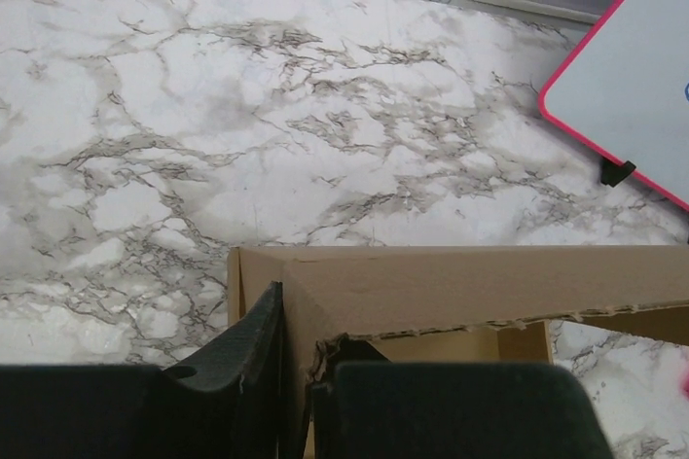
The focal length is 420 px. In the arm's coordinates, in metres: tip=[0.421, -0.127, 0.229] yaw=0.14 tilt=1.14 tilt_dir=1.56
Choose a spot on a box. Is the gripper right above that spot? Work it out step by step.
Box: at (442, 303)
Going straight down, the gripper lands at: (229, 320)
Gap right in the picture ≈ 0.022 m
Gap up in the picture ≈ -0.009 m, ignoring height (the point only appears above the landing spot because of the viewpoint)
Picture right, in the arm's axes = (cos(yaw), sin(yaw)) = (cos(0.14), sin(0.14)) = (0.990, 0.140)
Picture up, in the arm's axes = (-sin(yaw), cos(yaw)) = (-0.140, 0.990)
Move = gap right × picture right + gap up × picture up = 0.022 × (0.990, 0.140) + (-0.009) × (-0.140, 0.990) = (0.023, -0.006) m
Target = tip + move = (0.421, -0.127) + (0.023, -0.006) = (0.444, -0.133) m
Length of the move = √(0.023² + (-0.006)²) = 0.024 m
Lined up (within 0.02 m)? 0.024 ≥ 0.02, so no
